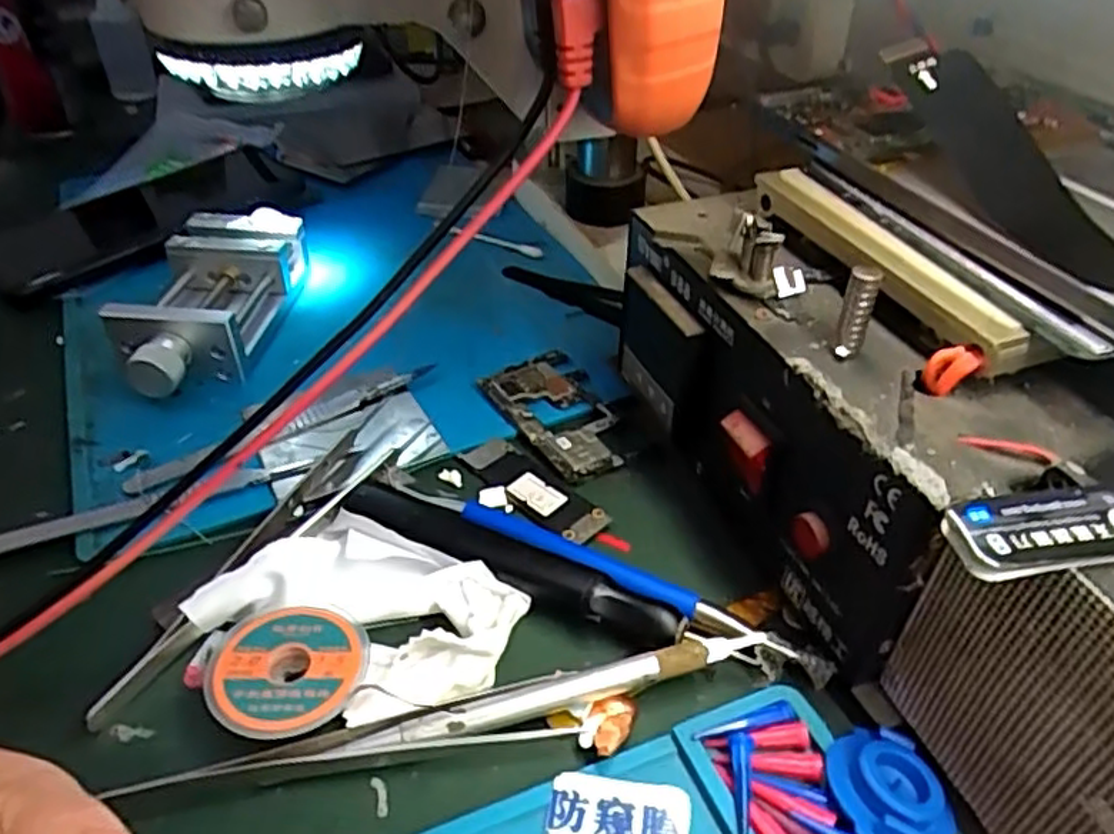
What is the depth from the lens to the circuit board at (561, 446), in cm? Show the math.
Edge pixels: (515, 364), (613, 470)
Physical span across the view ~ 6.0 cm
Span in the image = sqrt((613 - 515)**2 + (470 - 364)**2) = 144 px
Focal length ~ 810 px
Distance from the camera = focal length * physical span / span in the image = 810 * 6.0 / 144 = 33.8 cm
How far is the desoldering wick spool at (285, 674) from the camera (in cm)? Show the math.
Edge pixels: (204, 673), (365, 673)
Physical span across the view ~ 4.8 cm
Span in the image = 365 - 204 = 161 px
Distance from the camera = focal length * physical span / span in the image = 810 * 4.8 / 161 = 24.1 cm
